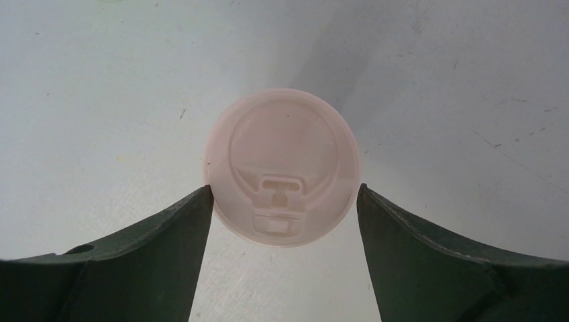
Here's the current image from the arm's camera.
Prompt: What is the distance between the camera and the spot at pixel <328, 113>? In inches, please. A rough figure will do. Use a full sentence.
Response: The z-distance from the camera to the spot at pixel <328, 113> is 6in.

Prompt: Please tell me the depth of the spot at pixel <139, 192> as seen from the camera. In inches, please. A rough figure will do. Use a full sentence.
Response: The estimated depth of the spot at pixel <139, 192> from the camera is 11in.

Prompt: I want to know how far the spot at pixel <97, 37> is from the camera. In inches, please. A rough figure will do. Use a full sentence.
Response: The range from the camera to the spot at pixel <97, 37> is 11in.

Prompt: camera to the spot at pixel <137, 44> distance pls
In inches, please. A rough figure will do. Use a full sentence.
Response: Seen from the camera, the spot at pixel <137, 44> lies at a depth of 11in.

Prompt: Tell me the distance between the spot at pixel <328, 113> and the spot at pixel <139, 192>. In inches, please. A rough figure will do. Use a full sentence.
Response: The Euclidean distance from the spot at pixel <328, 113> to the spot at pixel <139, 192> measures 8in.

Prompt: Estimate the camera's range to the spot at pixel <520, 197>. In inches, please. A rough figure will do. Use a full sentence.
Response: The camera sees the spot at pixel <520, 197> at a depth of 11in.

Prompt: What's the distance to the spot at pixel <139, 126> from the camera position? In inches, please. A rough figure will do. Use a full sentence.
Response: Seen from the camera, the spot at pixel <139, 126> lies at a depth of 11in.

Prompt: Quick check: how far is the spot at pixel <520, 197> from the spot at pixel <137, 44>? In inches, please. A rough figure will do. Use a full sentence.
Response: The vector from the spot at pixel <520, 197> to the spot at pixel <137, 44> has a length of 16in.

